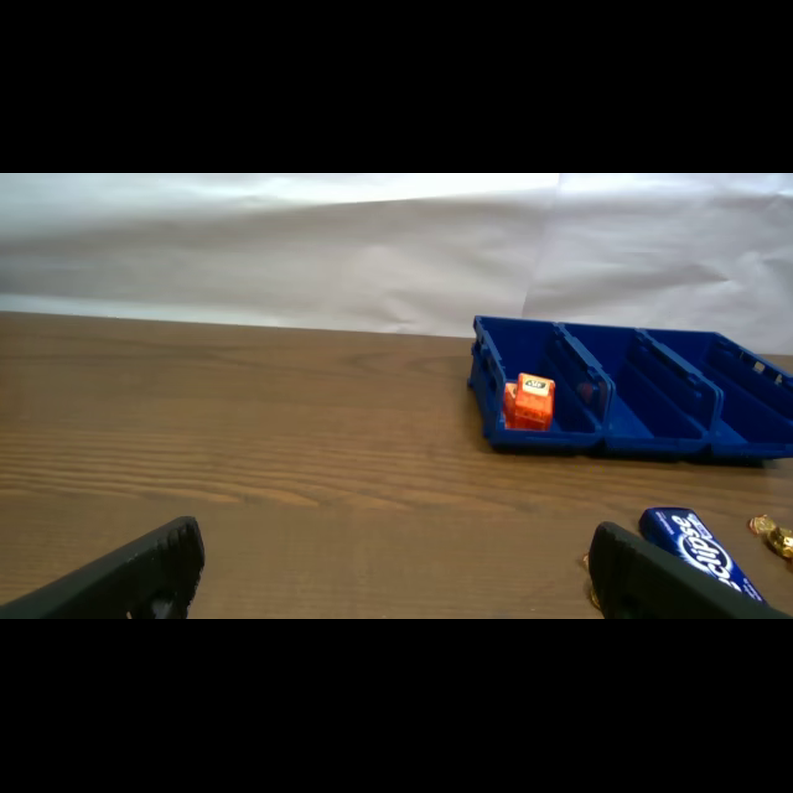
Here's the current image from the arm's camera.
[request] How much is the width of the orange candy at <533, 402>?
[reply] About 4.7 centimeters, judging by the image.
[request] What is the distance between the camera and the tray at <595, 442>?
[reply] About 37.7 centimeters from the camera.
